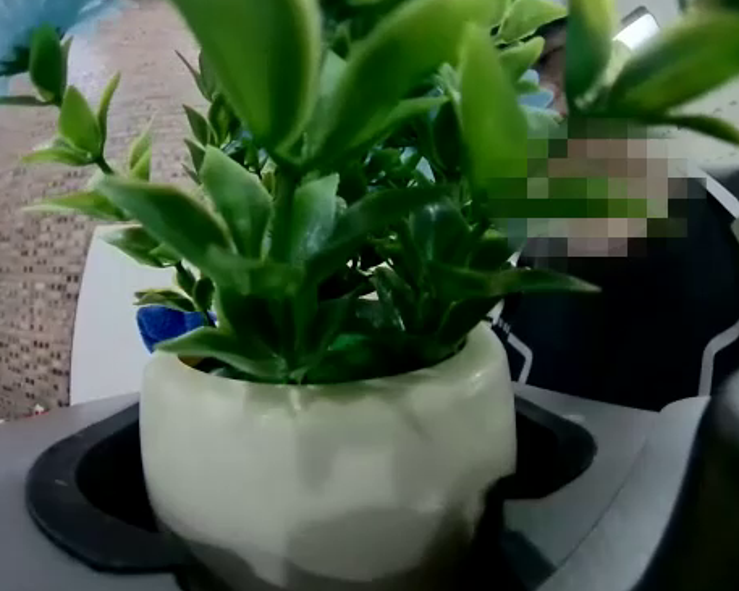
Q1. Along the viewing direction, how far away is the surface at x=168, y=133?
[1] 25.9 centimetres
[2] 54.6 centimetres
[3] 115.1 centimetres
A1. 3

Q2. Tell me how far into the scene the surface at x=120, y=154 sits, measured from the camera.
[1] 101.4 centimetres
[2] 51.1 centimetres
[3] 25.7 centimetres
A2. 1

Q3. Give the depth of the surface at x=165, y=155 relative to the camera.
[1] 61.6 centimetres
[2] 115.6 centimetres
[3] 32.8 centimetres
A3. 2

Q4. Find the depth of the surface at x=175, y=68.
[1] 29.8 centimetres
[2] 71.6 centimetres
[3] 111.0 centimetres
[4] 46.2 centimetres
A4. 3

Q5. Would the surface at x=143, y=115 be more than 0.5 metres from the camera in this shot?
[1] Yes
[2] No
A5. 1

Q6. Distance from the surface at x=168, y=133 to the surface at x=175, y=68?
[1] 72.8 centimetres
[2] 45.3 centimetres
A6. 1

